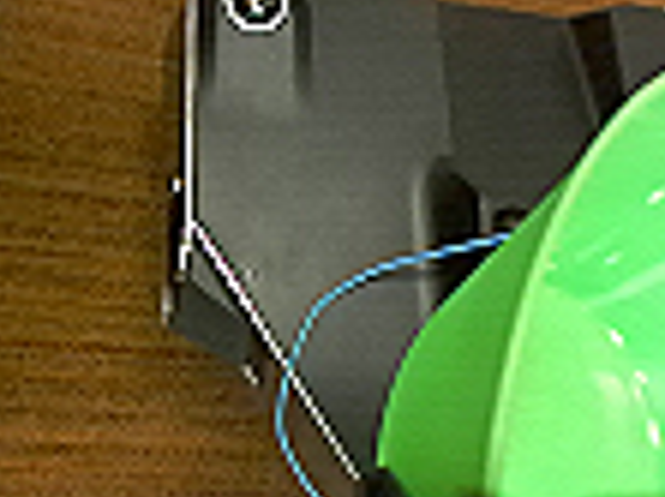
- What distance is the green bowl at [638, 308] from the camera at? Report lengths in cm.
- I'd estimate 19.2 cm.
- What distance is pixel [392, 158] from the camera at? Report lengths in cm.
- I'd estimate 46.8 cm.
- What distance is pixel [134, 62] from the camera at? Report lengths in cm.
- I'd estimate 69.0 cm.
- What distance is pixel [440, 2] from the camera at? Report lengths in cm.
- I'd estimate 57.0 cm.
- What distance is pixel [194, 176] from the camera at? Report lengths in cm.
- I'd estimate 41.5 cm.
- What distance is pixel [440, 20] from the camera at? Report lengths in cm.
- I'd estimate 56.7 cm.
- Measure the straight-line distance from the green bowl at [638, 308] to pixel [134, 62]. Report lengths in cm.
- About 66.6 cm, straight-line.
